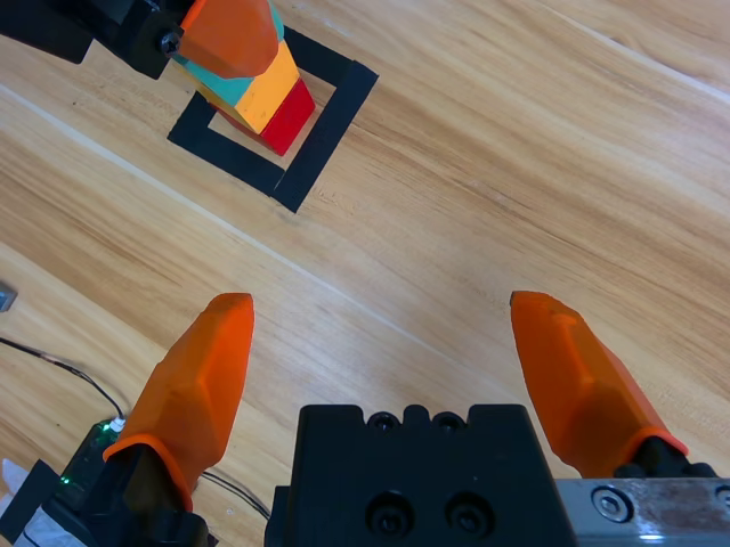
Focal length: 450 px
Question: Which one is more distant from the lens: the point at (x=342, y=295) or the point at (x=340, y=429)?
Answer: The point at (x=342, y=295)

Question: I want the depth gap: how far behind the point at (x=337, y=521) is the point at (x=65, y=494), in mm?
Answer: Approximately 215mm

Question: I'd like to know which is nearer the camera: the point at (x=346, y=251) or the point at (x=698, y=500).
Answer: The point at (x=698, y=500)

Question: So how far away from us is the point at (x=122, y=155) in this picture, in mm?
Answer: Approximately 297mm

